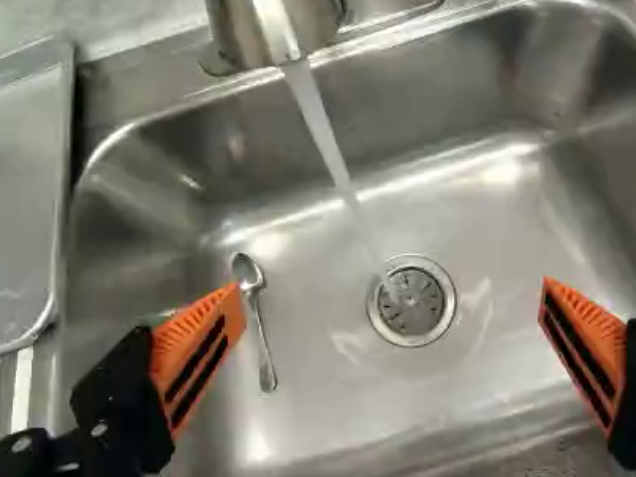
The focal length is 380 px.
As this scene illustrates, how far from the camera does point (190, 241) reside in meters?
0.503

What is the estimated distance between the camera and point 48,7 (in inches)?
16.11

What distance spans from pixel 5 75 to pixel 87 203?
0.214m

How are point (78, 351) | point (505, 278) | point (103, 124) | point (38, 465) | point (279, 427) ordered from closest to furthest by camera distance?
point (38, 465), point (78, 351), point (103, 124), point (505, 278), point (279, 427)

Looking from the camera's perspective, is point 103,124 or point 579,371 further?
point 103,124

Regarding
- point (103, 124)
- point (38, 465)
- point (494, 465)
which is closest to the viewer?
point (38, 465)

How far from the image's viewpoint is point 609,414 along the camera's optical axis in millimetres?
114

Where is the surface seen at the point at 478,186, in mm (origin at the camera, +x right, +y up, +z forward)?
(216, 70, 476)

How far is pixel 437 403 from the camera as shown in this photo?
43.2 centimetres

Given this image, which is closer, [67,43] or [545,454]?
[545,454]

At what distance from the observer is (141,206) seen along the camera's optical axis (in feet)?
1.417

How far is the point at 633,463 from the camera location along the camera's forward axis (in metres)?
0.105

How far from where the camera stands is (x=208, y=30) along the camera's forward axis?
0.416 meters

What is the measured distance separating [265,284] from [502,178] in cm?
34.9

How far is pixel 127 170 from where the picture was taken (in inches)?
16.37

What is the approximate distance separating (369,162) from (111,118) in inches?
11.14

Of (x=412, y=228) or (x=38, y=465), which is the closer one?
(x=38, y=465)

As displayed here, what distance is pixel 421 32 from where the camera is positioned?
34.4 cm

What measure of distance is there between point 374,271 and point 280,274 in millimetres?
126

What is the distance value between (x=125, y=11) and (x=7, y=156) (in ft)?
0.612

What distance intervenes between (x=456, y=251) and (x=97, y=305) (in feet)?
1.251

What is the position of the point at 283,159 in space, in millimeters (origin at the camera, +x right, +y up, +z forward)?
(-39, 96, 464)

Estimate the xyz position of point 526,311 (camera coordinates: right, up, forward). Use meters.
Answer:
(0.248, -0.088, 0.425)
